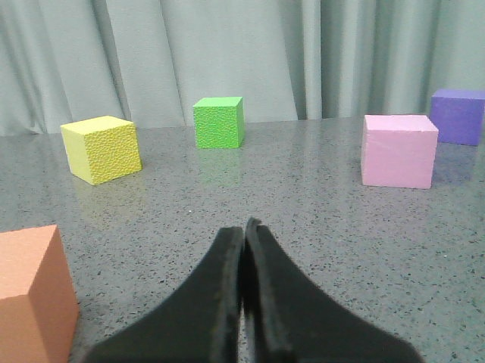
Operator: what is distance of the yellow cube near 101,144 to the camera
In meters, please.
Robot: 0.408 meters.
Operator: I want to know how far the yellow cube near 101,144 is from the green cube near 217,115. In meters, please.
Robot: 0.157 meters.
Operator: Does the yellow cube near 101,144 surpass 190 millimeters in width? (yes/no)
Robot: No.
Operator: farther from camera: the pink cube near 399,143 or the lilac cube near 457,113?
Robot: The lilac cube.
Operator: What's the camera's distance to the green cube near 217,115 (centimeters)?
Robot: 49.9 centimeters.
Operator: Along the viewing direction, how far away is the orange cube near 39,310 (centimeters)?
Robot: 16.6 centimeters.
